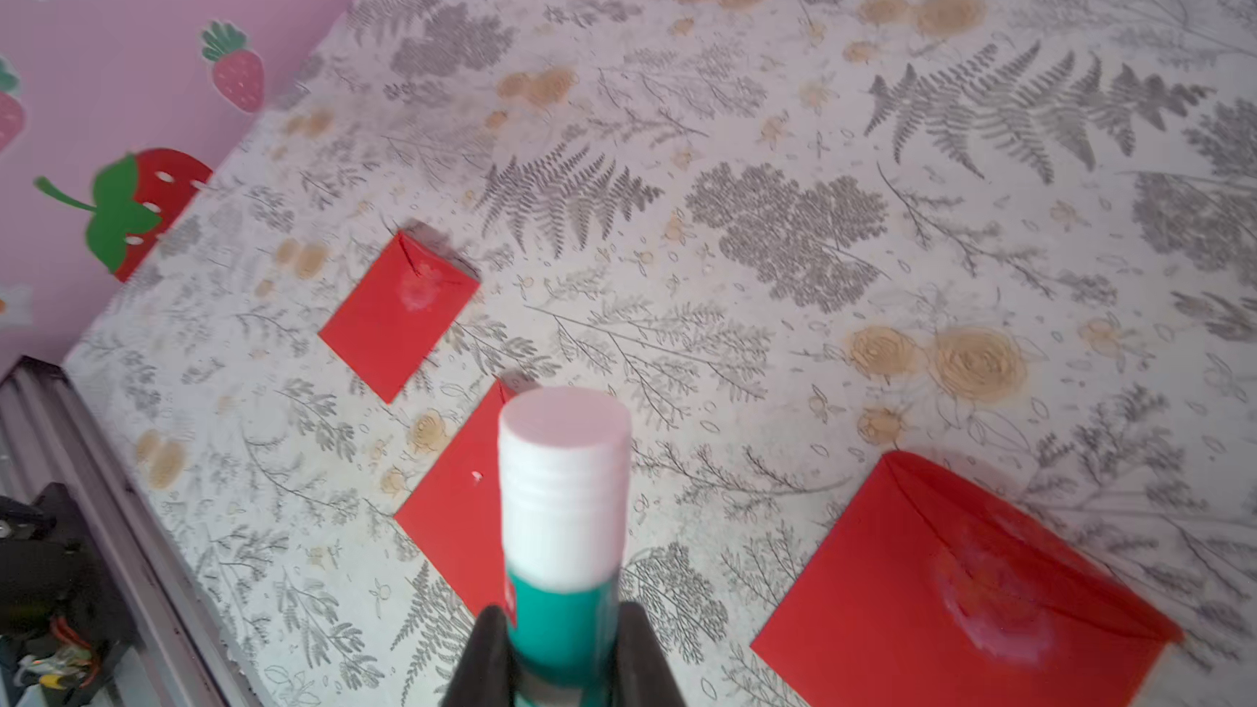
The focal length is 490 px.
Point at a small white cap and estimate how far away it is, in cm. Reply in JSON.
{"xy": [563, 428], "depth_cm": 7.2}
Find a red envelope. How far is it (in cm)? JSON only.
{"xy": [955, 640], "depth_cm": 21.3}
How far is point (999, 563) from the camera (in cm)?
21.8
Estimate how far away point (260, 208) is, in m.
0.52
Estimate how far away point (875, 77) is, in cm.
33.5
